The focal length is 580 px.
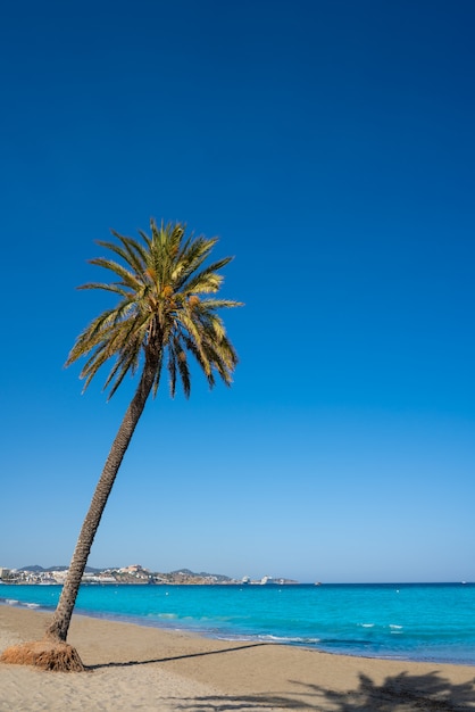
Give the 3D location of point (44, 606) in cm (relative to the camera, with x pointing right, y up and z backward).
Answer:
(-2262, -2942, -6788)

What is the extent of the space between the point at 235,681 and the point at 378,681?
5212 millimetres

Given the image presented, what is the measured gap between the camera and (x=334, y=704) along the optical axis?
15.6 meters

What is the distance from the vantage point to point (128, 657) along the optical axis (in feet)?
71.5

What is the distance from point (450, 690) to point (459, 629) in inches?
1293

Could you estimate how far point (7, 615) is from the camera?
4359 centimetres

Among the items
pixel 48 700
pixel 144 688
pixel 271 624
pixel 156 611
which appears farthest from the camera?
pixel 156 611

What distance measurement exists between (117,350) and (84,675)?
9.64 meters

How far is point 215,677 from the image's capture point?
61.6 ft

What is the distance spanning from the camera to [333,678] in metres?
19.8

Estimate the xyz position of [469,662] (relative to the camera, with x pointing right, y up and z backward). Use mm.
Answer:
(11156, -14702, -27750)

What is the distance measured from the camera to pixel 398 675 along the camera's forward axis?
833 inches

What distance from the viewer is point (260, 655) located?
24438 mm

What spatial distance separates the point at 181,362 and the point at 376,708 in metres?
12.1

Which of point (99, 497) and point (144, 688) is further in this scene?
point (99, 497)

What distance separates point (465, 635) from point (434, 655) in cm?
1431

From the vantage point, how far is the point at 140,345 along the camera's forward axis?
19.9 meters

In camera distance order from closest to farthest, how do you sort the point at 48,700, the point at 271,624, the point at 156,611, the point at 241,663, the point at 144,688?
the point at 48,700, the point at 144,688, the point at 241,663, the point at 271,624, the point at 156,611

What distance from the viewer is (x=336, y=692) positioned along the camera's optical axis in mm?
17453

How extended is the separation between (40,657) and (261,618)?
46.6 meters

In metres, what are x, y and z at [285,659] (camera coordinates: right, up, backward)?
(1.98, -12.41, -23.69)

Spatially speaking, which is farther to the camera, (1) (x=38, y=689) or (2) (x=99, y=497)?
(2) (x=99, y=497)

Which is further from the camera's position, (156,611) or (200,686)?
(156,611)
